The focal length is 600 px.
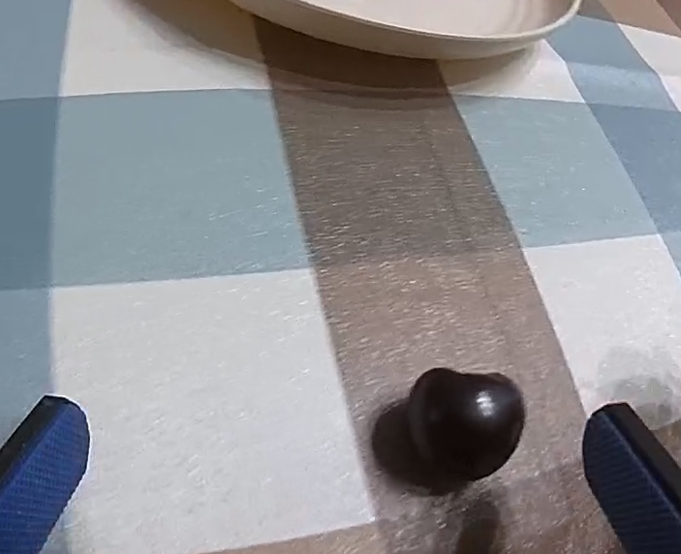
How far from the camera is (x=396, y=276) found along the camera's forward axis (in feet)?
0.53

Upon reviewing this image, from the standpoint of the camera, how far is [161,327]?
0.14 metres

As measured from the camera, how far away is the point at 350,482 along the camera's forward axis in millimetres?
131

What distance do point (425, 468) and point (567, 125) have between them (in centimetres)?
14.7

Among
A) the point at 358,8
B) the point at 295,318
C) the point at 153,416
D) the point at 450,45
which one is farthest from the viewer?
the point at 358,8

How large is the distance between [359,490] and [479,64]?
16.7 centimetres

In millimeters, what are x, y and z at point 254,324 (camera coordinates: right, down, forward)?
(-21, 12, 144)

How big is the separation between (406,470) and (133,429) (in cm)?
6.3

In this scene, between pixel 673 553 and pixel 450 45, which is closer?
pixel 673 553

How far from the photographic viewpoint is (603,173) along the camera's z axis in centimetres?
20.7

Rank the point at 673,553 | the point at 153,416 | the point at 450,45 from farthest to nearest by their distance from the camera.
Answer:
the point at 450,45
the point at 153,416
the point at 673,553

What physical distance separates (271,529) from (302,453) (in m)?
0.02

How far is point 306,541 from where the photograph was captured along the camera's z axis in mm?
121

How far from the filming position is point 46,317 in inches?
5.14

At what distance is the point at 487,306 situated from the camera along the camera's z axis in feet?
0.54

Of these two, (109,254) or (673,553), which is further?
(109,254)

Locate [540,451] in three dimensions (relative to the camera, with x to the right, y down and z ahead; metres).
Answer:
(0.052, 0.046, 0.145)

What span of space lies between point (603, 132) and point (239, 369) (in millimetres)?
173

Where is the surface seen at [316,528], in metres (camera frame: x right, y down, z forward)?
(-0.005, 0.055, 0.123)

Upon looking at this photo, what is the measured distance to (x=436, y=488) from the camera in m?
0.13

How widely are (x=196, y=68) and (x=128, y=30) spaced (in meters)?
0.03

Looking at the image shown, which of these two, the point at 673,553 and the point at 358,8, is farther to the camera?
the point at 358,8

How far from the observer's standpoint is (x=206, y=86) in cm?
17.9
